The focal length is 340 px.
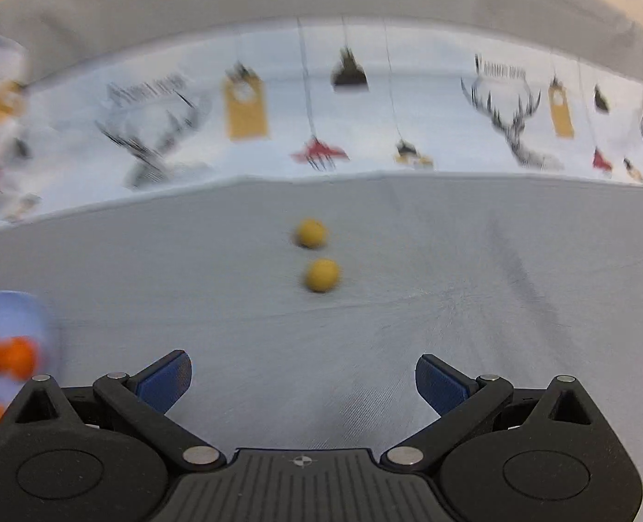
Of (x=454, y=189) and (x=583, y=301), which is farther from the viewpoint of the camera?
(x=454, y=189)

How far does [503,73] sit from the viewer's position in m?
0.499

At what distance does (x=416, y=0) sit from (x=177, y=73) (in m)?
0.402

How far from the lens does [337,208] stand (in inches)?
14.60

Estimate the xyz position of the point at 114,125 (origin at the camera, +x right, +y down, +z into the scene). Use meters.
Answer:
(-0.333, -0.224, 0.459)

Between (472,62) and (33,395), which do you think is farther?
(472,62)

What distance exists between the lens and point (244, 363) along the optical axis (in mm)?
227

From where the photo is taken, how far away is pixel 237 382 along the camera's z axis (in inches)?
8.47

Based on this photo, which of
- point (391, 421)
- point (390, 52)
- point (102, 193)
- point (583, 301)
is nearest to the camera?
point (391, 421)

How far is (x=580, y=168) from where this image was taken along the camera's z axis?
1.684 ft

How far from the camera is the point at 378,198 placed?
1.275ft

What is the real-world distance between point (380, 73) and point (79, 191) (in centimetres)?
49.2

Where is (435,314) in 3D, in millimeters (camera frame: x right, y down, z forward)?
(90, 42, 263)

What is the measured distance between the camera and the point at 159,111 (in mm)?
466

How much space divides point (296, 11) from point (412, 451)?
0.559 meters

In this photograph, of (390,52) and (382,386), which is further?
(390,52)

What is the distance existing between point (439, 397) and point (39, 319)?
28.8 centimetres

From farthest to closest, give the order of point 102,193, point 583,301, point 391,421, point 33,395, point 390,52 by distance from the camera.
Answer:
point 390,52, point 102,193, point 583,301, point 391,421, point 33,395

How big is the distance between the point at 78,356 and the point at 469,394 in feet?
0.881

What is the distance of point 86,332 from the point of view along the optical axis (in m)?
0.234

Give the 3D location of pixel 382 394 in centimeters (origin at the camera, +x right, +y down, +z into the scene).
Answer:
(4.0, 8.6, 21.1)

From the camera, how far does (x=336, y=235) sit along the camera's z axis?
33.5 cm

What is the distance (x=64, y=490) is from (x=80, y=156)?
596mm
